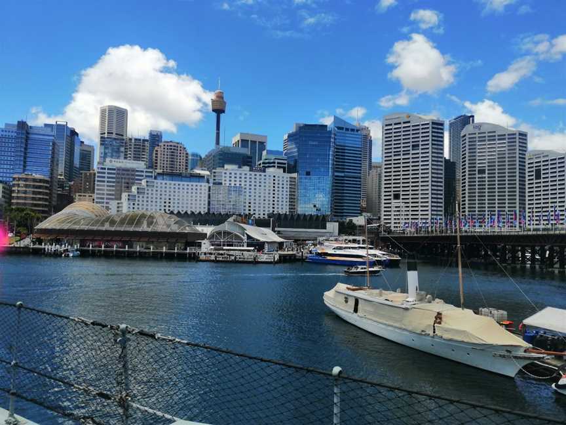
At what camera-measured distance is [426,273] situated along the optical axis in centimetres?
7331

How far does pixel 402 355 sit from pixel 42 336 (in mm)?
20249

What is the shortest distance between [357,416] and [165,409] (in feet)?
22.9

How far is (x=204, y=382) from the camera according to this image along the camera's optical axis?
18062 millimetres

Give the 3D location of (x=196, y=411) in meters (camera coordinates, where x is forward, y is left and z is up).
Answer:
(15.32, 3.17, -7.32)

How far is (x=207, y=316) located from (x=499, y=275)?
5666 centimetres

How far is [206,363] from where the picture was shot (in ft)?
67.1

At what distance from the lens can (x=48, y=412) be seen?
49.6 feet

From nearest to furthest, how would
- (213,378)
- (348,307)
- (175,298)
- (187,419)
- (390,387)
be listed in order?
(390,387) → (187,419) → (213,378) → (348,307) → (175,298)

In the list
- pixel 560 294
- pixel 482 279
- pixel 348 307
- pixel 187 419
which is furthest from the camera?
pixel 482 279

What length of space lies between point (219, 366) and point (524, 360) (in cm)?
1402

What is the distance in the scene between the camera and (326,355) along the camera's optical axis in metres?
22.5

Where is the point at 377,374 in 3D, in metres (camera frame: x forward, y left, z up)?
(19.92, -4.50, -7.77)

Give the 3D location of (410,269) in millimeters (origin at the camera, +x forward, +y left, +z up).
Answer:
(28391, -8696, -3868)

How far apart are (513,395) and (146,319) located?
23379 mm

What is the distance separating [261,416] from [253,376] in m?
3.74

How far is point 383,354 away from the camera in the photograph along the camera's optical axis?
22.9 metres

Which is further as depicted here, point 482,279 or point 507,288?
point 482,279

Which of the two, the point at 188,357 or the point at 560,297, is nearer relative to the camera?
the point at 188,357

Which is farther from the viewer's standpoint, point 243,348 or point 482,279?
point 482,279

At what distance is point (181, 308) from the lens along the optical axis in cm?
3444

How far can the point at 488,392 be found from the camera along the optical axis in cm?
1770

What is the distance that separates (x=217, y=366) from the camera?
798 inches
